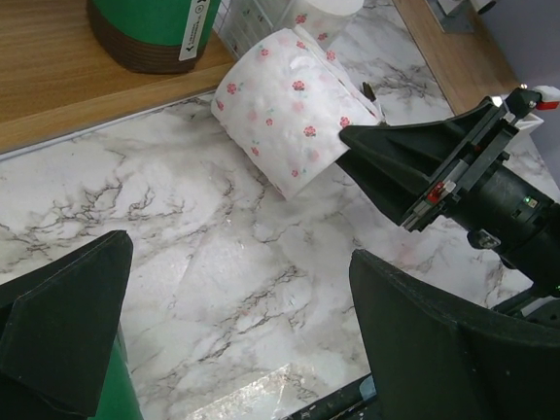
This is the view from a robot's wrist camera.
### Hey, the place where the white roll located at 286,100 is: how would the green roll located at 153,19 have to move to get there, in the camera's left/right, up/down and forward/back?
[A] right: 4.2 inches / down: 2.6 inches / forward: 0.1 inches [B] left: 4.2 inches / down: 2.6 inches / forward: 0.1 inches [C] left: 4.2 inches / up: 2.6 inches / forward: 0.1 inches [D] right: 4.2 inches / up: 2.6 inches / forward: 0.1 inches
A

### Compared with 3 inches, is the white roll located at 286,100 narrower?
[A] No [B] Yes
A

